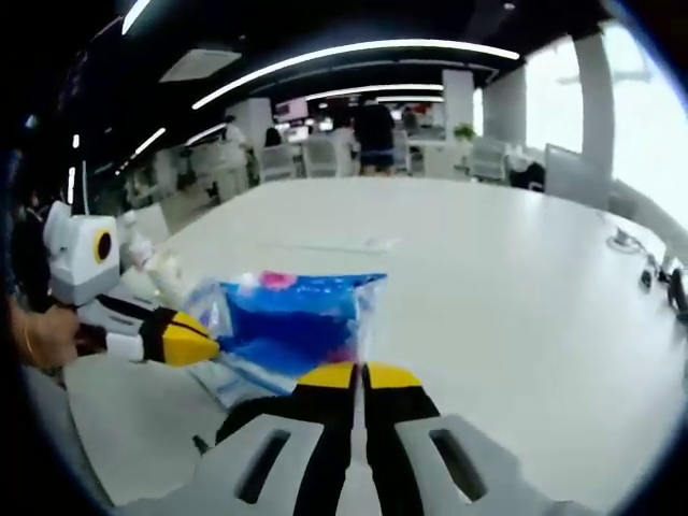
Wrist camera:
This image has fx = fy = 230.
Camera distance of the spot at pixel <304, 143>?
About 2.611 m.

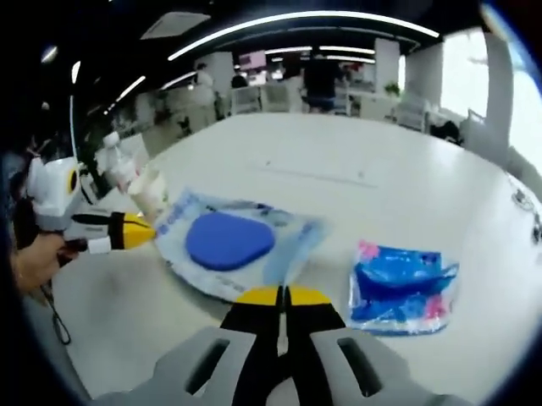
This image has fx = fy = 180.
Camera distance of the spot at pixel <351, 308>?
About 0.132 m.

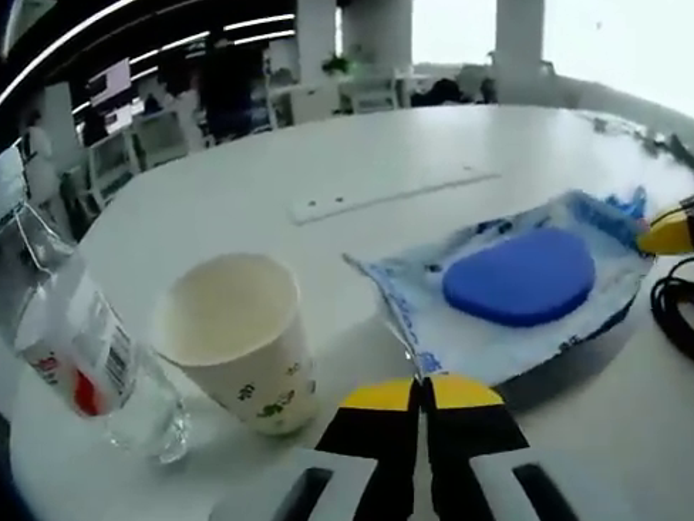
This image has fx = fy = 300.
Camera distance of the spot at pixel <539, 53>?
About 1.763 m.

